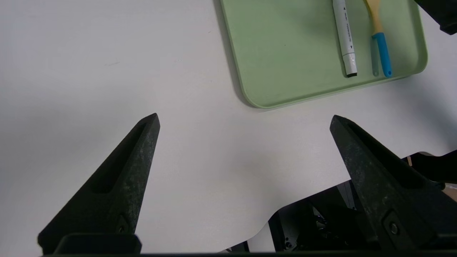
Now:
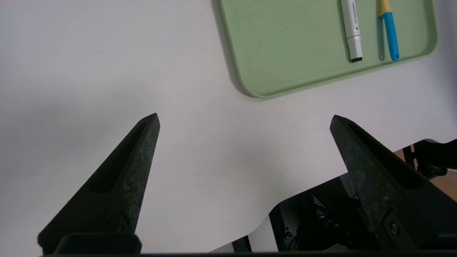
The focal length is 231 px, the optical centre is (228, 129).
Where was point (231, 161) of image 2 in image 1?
[233, 167]
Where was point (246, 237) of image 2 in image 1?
[246, 244]
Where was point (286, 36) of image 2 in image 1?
[285, 52]
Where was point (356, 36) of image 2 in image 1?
[351, 54]
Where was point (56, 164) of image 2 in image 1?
[68, 164]
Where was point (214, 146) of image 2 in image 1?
[216, 152]
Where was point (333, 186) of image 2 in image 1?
[332, 197]
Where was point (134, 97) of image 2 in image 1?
[144, 104]
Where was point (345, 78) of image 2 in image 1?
[341, 92]
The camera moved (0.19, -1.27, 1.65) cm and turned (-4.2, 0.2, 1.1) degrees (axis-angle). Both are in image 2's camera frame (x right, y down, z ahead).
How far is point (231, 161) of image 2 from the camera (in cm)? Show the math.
Match in image 1: (233, 167)
Lens distortion: small
Corrected for the turn = (233, 167) rotated by (4.2, -0.2, -1.1) degrees = (233, 150)
Disparity in y = 150 - 161 = -11 px
Pixels from centre = 150 - 129 = 21 px
Depth = (focal length * move down - pixels from centre * move ahead) / disparity = (231 * (-1.27) - 21 * 1.65) / (-11) = (-293.37 - 34.65) / (-11) = -328.02 / (-11) = 29.8 cm
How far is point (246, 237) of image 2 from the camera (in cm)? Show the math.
Match in image 1: (246, 244)
Lens distortion: small
Corrected for the turn = (246, 244) rotated by (4.2, -0.2, -1.1) degrees = (247, 223)
Disparity in y = 223 - 237 = -14 px
Pixels from centre = 223 - 129 = 94 px
Depth = (focal length * move down - pixels from centre * move ahead) / disparity = (231 * (-1.27) - 94 * 1.65) / (-14) = (-293.37 - 155.1) / (-14) = -448.47 / (-14) = 32.0 cm
